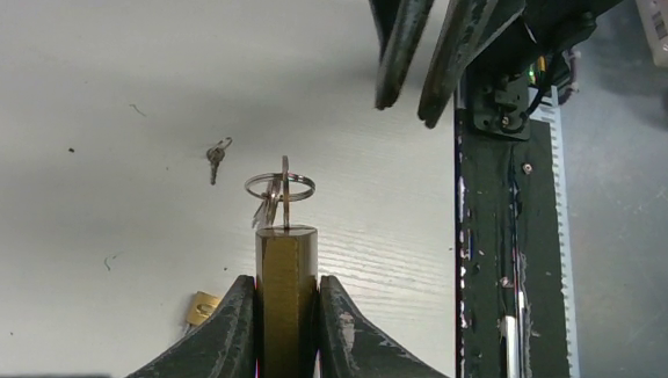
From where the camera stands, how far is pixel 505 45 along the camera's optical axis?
1.724 feet

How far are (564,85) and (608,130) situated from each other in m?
0.073

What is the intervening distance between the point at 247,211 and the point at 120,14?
0.215 m

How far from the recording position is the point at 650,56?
667 millimetres

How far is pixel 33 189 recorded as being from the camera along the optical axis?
1.233 feet

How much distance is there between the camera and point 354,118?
0.495m

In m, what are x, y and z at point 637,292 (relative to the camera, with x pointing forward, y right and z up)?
(0.538, 0.314, -0.109)

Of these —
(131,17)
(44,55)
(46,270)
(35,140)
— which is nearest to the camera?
(46,270)

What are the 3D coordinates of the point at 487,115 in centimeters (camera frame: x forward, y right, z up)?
(53.9, 15.7, 7.5)

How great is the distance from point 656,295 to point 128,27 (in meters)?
0.594

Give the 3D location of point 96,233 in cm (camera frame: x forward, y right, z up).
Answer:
(38.1, -18.8, -3.5)

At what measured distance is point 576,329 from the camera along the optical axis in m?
0.498

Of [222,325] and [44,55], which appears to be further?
[44,55]

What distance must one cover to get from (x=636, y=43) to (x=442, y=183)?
1.184 ft

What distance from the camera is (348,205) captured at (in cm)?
46.3

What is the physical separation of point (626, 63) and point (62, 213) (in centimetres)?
65.5

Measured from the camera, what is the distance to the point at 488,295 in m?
0.480

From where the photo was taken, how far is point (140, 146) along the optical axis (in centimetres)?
41.5

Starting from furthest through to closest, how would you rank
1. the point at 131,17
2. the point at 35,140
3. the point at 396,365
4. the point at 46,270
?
the point at 131,17 → the point at 35,140 → the point at 46,270 → the point at 396,365

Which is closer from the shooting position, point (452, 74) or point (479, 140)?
point (452, 74)

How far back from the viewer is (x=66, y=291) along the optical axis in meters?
0.360

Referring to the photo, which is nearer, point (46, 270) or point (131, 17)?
point (46, 270)

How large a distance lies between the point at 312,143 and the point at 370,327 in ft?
1.237
